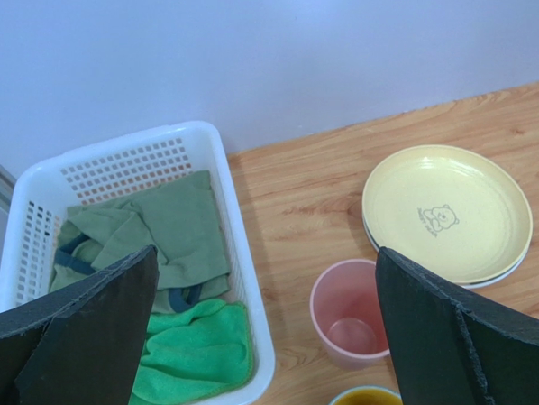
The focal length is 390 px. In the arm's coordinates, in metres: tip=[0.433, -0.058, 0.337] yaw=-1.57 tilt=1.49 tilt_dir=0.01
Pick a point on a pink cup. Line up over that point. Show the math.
Pink cup: pixel (347, 318)
Spot straight below the gripper: (305, 401)
Error right in the image ≈ 0.052 m
Error up in the image ≈ 0.086 m
Image right, in the arm's axes = (cos(yaw), sin(yaw)) = (cos(-1.57), sin(-1.57)) = (0.001, -1.000)
Image up, in the arm's axes = (-sin(yaw), cos(yaw)) = (1.000, 0.001)
Move = error right * image right + error up * image up = 0.052 * (0.001, -1.000) + 0.086 * (1.000, 0.001) = (0.086, -0.052) m
New position = tip + move = (0.433, -0.058) + (0.086, -0.052) = (0.519, -0.110) m
Length of the move = sqrt(0.086^2 + (-0.052)^2) = 0.100 m
Lined up already (within 0.02 m)? 0.100 >= 0.02, so no
